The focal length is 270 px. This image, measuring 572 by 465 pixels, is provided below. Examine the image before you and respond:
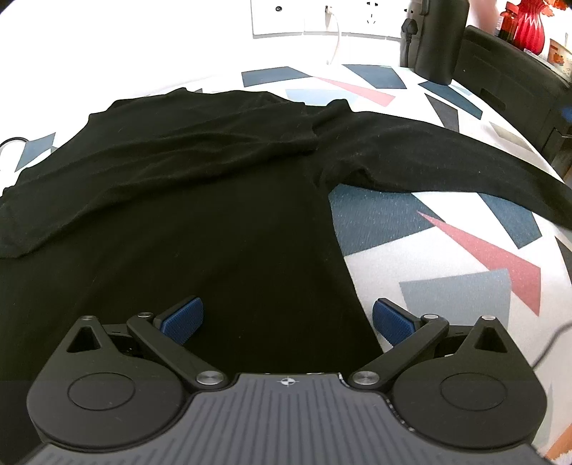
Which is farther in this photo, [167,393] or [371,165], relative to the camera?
[371,165]

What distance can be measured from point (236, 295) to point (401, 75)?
396mm

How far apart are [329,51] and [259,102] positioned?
0.192m

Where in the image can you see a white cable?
(338, 37)

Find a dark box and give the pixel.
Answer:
(511, 82)

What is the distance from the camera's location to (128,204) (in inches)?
6.00

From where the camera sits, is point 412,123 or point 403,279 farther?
point 412,123

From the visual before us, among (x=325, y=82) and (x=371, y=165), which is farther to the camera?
(x=325, y=82)

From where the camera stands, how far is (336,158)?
6.82 inches

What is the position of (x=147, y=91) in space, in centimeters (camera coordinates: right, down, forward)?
(-18.5, -19.2, 27.7)

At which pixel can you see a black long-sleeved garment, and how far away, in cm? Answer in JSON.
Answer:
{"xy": [200, 200], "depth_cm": 15.3}

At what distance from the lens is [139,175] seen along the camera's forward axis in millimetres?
163

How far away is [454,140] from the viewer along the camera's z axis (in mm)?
206

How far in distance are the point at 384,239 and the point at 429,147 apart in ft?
0.370

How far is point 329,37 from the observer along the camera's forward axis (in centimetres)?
29.5

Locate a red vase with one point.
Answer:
(528, 25)

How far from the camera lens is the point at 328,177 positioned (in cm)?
16.0

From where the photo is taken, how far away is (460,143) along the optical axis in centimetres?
20.5

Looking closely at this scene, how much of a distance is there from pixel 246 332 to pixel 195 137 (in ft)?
0.467

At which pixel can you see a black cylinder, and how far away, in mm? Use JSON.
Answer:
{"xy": [435, 39], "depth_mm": 288}

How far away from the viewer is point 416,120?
218 millimetres

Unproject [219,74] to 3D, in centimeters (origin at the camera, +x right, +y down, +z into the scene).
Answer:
(-8.9, -21.1, 29.2)
